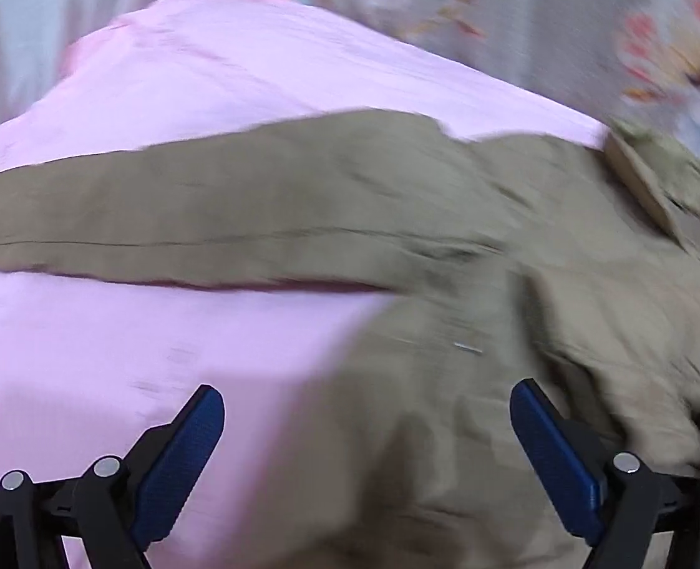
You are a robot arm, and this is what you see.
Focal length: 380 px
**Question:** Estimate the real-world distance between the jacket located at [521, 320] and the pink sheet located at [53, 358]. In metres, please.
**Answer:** 0.251 m

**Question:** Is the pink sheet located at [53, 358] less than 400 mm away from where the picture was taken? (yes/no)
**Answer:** yes

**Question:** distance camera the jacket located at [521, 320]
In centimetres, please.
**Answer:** 18.7 cm

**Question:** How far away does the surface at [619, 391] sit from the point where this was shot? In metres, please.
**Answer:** 0.164 m

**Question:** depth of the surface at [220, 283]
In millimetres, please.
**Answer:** 197 mm

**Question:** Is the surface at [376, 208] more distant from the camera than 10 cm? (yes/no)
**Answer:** yes

